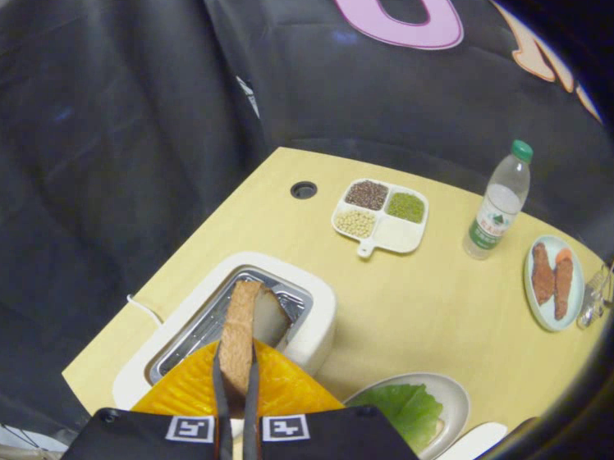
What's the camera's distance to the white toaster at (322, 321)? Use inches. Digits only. 7.4
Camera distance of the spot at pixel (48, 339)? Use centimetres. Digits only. 39.5
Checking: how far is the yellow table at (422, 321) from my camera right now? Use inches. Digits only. 13.1
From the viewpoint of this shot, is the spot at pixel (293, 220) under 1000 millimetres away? yes
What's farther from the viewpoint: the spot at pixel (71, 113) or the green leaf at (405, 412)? spot at pixel (71, 113)
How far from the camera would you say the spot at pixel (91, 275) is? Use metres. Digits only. 0.493
